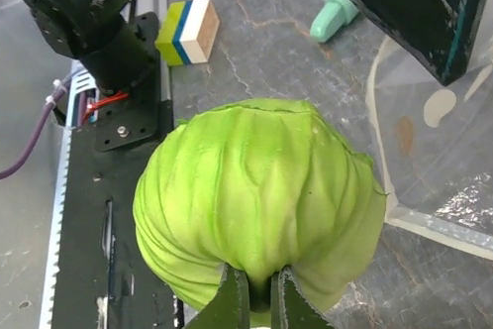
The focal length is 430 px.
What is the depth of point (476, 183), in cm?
29.4
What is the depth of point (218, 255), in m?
0.13
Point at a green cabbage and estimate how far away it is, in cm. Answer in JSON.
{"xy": [259, 199], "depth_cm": 12.4}
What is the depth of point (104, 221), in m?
0.39
